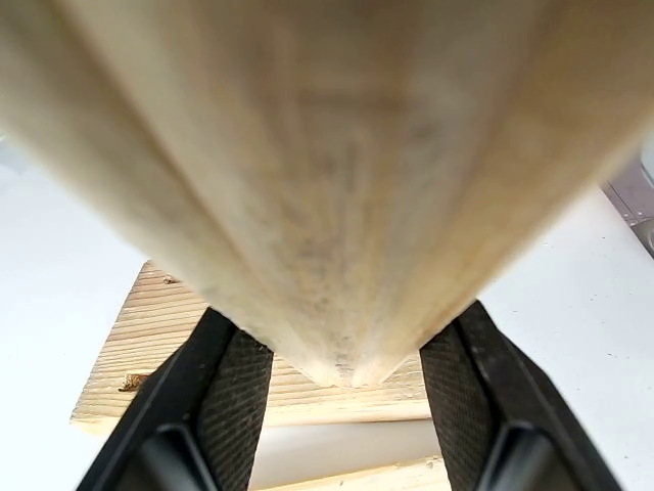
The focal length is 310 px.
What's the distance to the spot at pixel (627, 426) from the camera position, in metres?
0.152 m
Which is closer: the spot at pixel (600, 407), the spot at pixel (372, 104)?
the spot at pixel (372, 104)
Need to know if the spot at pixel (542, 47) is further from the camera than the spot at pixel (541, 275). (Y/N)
N
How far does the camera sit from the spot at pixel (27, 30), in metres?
0.035 m
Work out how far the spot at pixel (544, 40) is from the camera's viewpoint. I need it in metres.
0.035 m
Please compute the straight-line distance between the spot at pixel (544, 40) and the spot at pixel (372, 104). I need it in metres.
0.020 m
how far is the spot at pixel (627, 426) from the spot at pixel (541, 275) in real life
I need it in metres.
0.095 m
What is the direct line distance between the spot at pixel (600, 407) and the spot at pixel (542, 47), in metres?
0.195 m
